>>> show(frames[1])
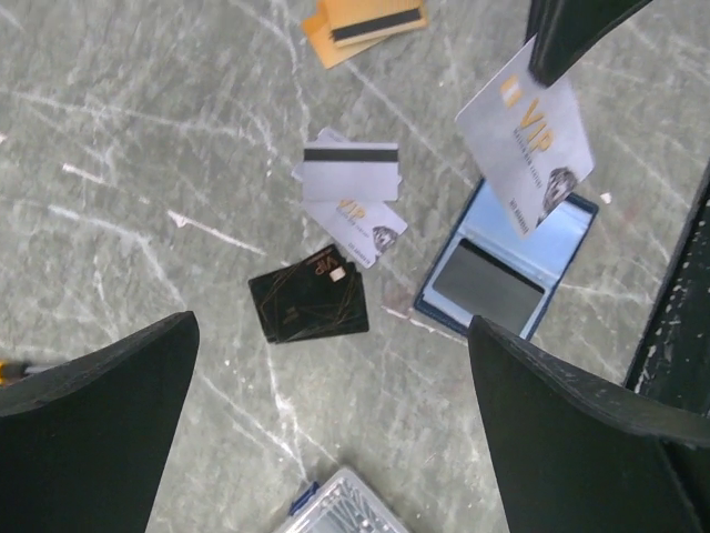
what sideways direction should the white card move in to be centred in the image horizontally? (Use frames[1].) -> Left.
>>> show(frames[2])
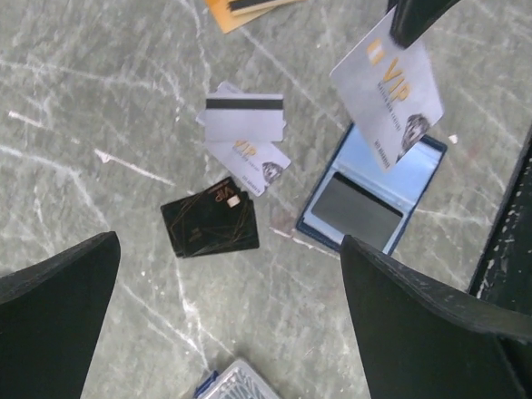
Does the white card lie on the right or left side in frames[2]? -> Right.
